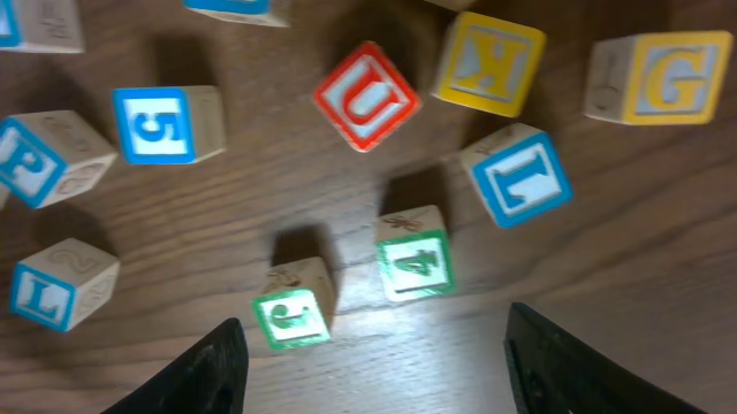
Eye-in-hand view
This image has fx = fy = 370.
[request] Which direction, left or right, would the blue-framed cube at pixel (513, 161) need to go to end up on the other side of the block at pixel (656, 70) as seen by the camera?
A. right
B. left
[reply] A
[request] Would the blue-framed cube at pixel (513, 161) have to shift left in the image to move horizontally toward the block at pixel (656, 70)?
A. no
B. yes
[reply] A
